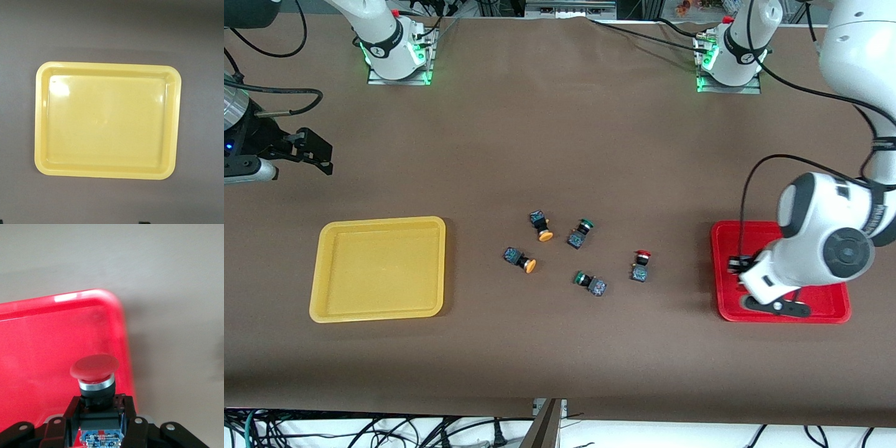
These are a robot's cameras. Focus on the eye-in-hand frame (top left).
check: width of the yellow tray @ x=107, y=118 < 200 mm?
Answer: no
What depth would a depth sensor at the camera report for the yellow tray @ x=107, y=118, in mm? Reply in plain English.
Answer: I'd estimate 563 mm.
